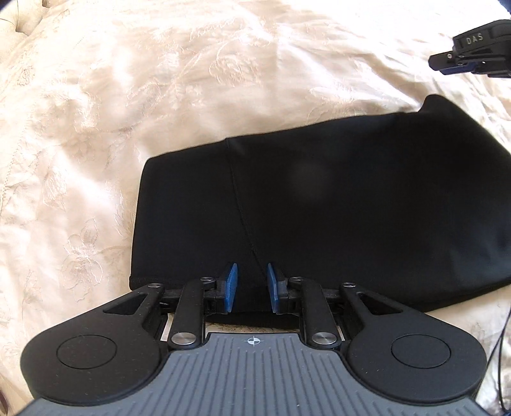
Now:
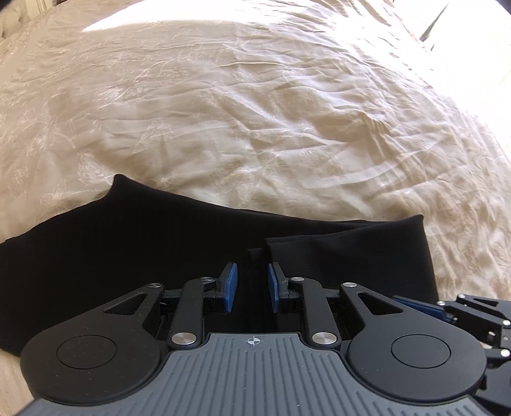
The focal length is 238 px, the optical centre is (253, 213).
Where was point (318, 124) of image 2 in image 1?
[504, 104]
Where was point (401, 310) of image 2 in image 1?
on the gripper
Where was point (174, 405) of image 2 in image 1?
on the gripper
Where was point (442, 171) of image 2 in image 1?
out of view
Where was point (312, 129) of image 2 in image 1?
[503, 107]
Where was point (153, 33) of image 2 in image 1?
out of view
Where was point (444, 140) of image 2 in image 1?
out of view
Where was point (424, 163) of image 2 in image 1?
out of view
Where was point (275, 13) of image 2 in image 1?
out of view
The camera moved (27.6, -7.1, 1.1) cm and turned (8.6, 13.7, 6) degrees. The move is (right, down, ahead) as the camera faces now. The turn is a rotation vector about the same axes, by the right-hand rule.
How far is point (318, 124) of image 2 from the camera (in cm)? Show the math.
In image 1: (504, 104)
Lens distortion: too large to triangulate
Depth ≈ 31.9 cm
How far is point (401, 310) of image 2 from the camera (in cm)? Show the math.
In image 1: it moves with the camera, so can't triangulate
Depth ≈ 6.6 cm
